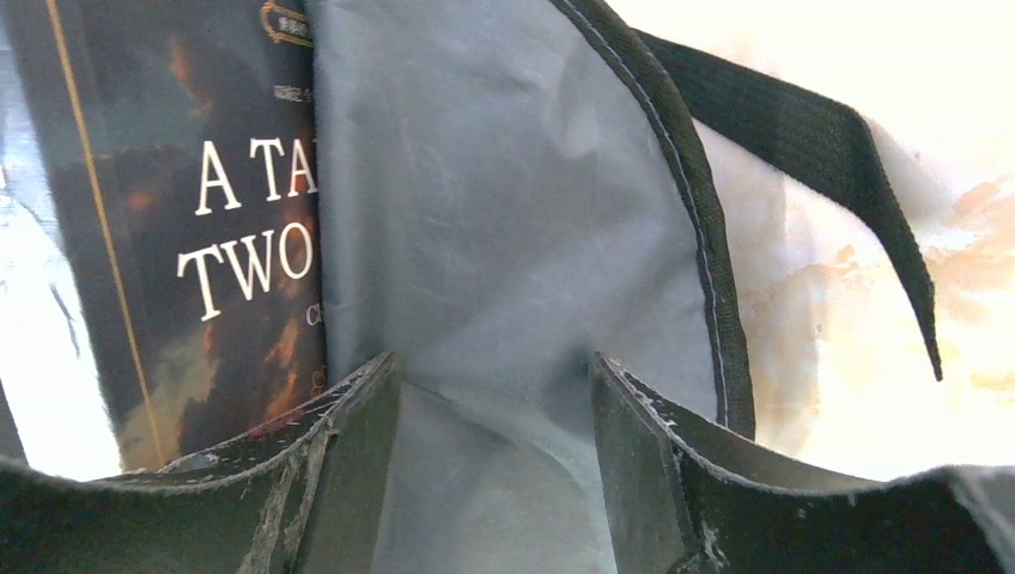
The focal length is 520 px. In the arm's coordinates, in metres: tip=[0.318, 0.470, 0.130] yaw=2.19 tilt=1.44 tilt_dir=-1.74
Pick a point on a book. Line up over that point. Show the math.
Book: pixel (163, 323)
Where the gripper would land: (650, 355)
Gap right in the picture ≈ 0.040 m (as if seen from straight overhead; perspective puts the point's pixel left of the landing spot)
Gap up in the picture ≈ 0.018 m
Picture right, in the arm's axes = (cos(yaw), sin(yaw)) = (cos(2.19), sin(2.19)) = (-0.580, 0.814)
Picture up, in the arm's axes = (-sin(yaw), cos(yaw)) = (-0.814, -0.580)
Move = gap right × picture right + gap up × picture up = 0.040 × (-0.580, 0.814) + 0.018 × (-0.814, -0.580) = (-0.038, 0.022) m
Goal = tip + move = (0.318, 0.470) + (-0.038, 0.022) = (0.280, 0.492) m
Distance to move = √((-0.038)² + 0.022²) = 0.044 m
Lined up before the move (within 0.02 m)? 0.044 ≥ 0.02, so no
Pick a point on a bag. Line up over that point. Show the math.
Bag: pixel (523, 232)
Where the gripper would land: (650, 355)
Gap right in the picture ≈ 0.006 m (as if seen from straight overhead; perspective puts the point's pixel left of the landing spot)
Gap up in the picture ≈ 0.036 m
Picture right, in the arm's axes = (cos(yaw), sin(yaw)) = (cos(2.19), sin(2.19)) = (-0.580, 0.814)
Picture up, in the arm's axes = (-sin(yaw), cos(yaw)) = (-0.814, -0.580)
Move = gap right × picture right + gap up × picture up = 0.006 × (-0.580, 0.814) + 0.036 × (-0.814, -0.580) = (-0.033, -0.016) m
Goal = tip + move = (0.318, 0.470) + (-0.033, -0.016) = (0.285, 0.454) m
Distance to move = √((-0.033)² + (-0.016)²) = 0.037 m
Lined up before the move (within 0.02 m)? 0.037 ≥ 0.02, so no
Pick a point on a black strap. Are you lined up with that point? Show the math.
Black strap: pixel (791, 126)
Where the gripper would land: (650, 355)
Gap right in the picture ≈ -0.012 m (as if seen from straight overhead; perspective puts the point's pixel right of the landing spot)
Gap up in the picture ≈ 0.073 m
Picture right, in the arm's axes = (cos(yaw), sin(yaw)) = (cos(2.19), sin(2.19)) = (-0.580, 0.814)
Picture up, in the arm's axes = (-sin(yaw), cos(yaw)) = (-0.814, -0.580)
Move = gap right × picture right + gap up × picture up = -0.012 × (-0.580, 0.814) + 0.073 × (-0.814, -0.580) = (-0.052, -0.052) m
Goal = tip + move = (0.318, 0.470) + (-0.052, -0.052) = (0.266, 0.418) m
Distance to move = √((-0.052)² + (-0.052)²) = 0.074 m
Lined up (within 0.02 m)? 0.074 ≥ 0.02, so no
